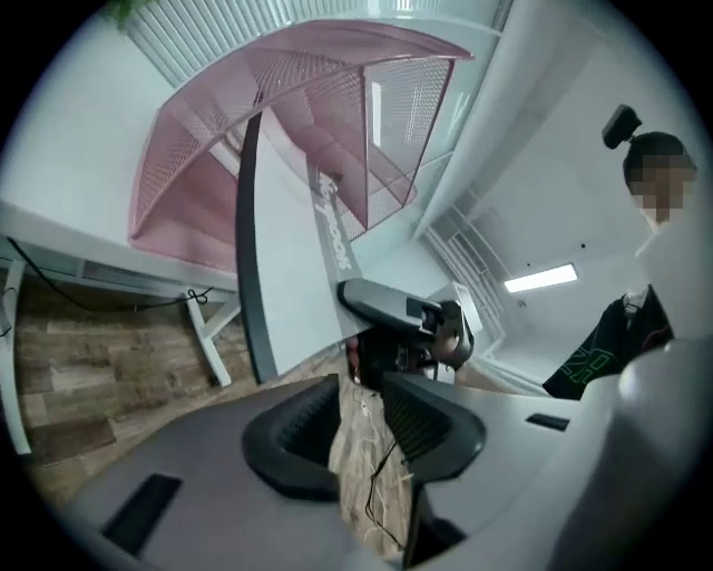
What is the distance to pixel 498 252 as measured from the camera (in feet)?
8.065

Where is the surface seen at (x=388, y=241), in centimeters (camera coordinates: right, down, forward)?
(44.0, -72.0, 245.8)

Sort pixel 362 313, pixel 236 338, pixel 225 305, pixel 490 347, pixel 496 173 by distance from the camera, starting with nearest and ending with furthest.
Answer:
pixel 362 313, pixel 225 305, pixel 236 338, pixel 496 173, pixel 490 347

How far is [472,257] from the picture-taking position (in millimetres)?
2661

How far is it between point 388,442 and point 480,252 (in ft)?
11.585

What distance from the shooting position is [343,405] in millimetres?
1608

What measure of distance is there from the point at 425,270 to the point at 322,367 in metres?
2.659

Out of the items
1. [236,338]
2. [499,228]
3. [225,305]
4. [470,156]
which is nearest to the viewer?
[225,305]

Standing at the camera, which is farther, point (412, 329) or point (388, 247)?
point (388, 247)

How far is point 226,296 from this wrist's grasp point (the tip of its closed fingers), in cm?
137.6

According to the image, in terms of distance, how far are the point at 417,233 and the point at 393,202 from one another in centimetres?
309.0

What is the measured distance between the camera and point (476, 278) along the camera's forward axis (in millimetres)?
2784

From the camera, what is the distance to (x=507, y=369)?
6.290 ft

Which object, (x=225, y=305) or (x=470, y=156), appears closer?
(x=225, y=305)

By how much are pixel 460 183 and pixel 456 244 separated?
116.0cm

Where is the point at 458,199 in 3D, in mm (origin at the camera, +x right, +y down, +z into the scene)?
(1747, -1588, 2503)

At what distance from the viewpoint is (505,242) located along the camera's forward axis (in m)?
2.226

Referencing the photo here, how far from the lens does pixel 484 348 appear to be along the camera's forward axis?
2.980 metres

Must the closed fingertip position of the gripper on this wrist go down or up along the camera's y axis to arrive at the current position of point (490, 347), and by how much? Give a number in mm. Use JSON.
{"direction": "down", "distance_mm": 1089}

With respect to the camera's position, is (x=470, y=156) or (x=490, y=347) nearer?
(x=470, y=156)

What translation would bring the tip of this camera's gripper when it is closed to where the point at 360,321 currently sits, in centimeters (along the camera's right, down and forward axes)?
(-0.7, -2.6, 3.1)

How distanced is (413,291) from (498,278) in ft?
5.630

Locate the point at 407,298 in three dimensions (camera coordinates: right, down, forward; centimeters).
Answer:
(4.4, 0.8, 15.0)

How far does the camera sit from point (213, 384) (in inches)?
25.18

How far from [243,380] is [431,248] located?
3.700 m

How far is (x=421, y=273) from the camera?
10.836 ft

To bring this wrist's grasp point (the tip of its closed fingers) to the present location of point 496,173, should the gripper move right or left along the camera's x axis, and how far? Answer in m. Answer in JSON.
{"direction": "right", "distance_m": 1.957}
